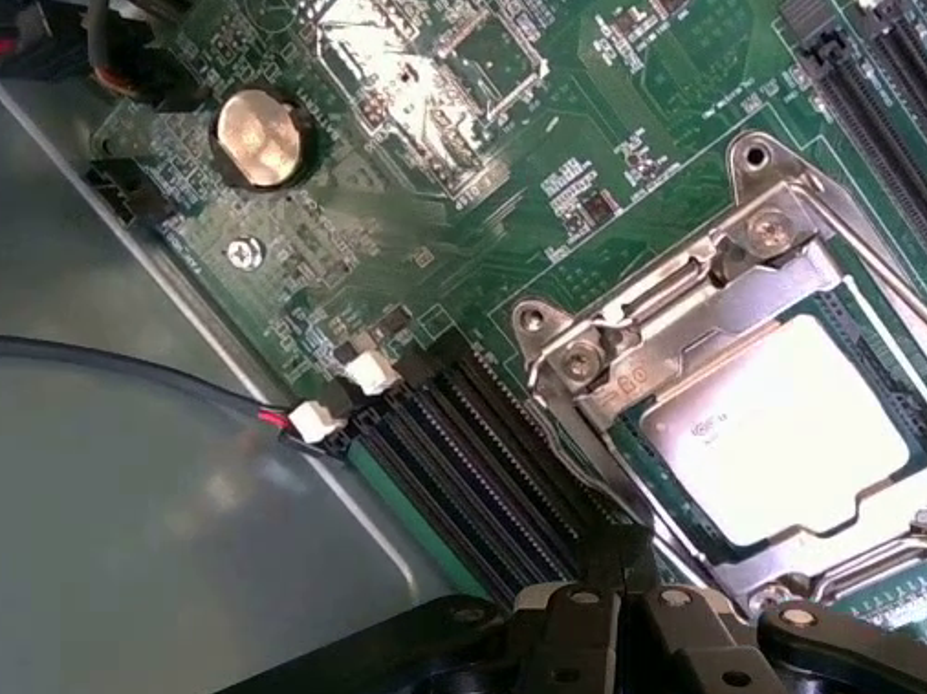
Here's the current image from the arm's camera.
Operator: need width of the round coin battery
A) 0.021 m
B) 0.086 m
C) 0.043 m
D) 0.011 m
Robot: A) 0.021 m
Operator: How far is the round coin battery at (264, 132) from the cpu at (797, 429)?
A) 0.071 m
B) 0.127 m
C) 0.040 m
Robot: B) 0.127 m
